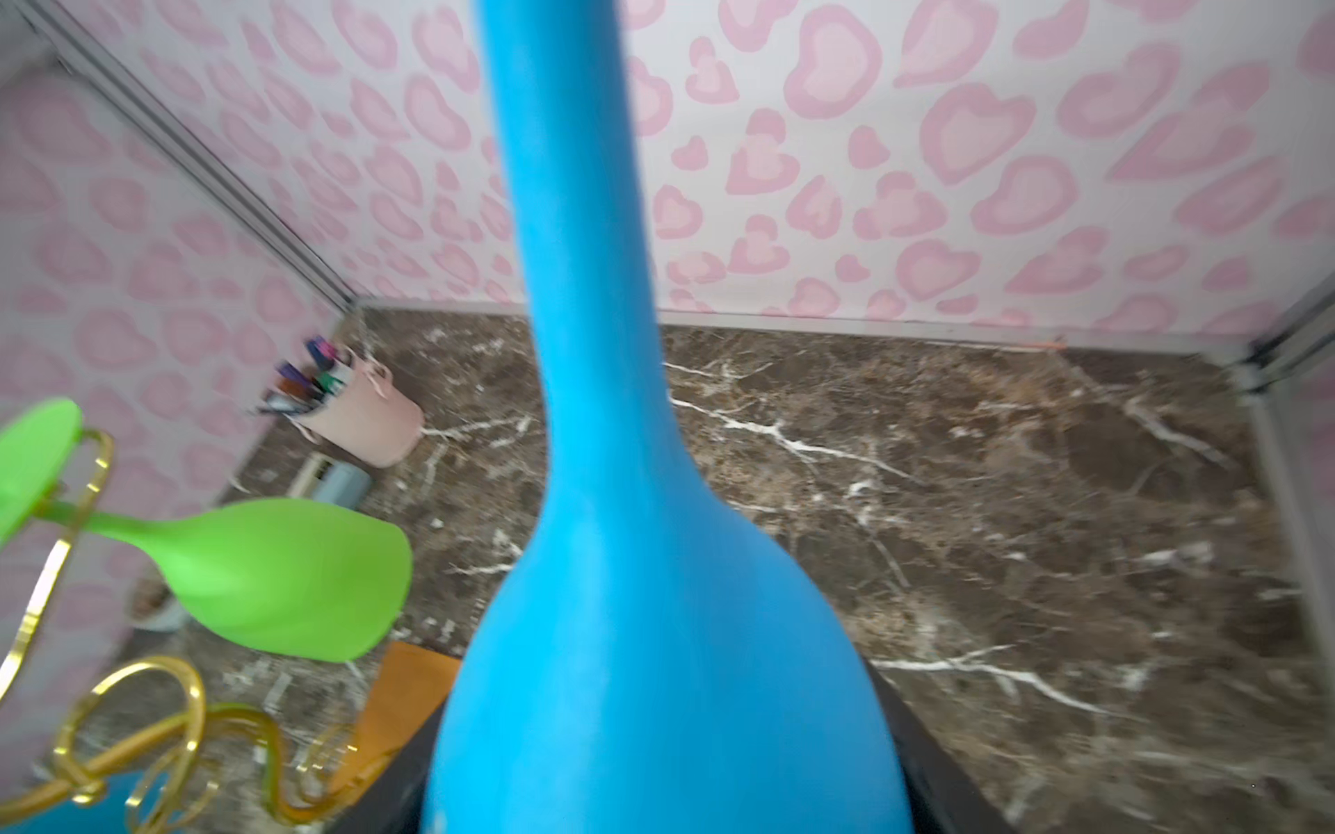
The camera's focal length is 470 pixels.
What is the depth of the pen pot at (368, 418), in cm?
55.7
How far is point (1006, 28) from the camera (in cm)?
31.1
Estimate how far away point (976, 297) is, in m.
0.482
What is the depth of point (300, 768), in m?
0.439
